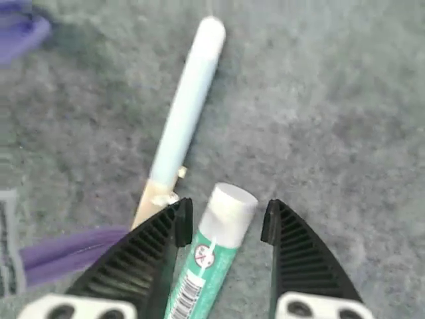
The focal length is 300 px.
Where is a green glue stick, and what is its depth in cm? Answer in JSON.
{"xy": [215, 246], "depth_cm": 14.2}
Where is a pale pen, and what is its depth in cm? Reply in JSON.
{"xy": [186, 113], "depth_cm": 13.4}
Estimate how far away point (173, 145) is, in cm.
13.8
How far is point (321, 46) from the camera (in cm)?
12.8
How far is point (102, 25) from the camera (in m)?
0.144
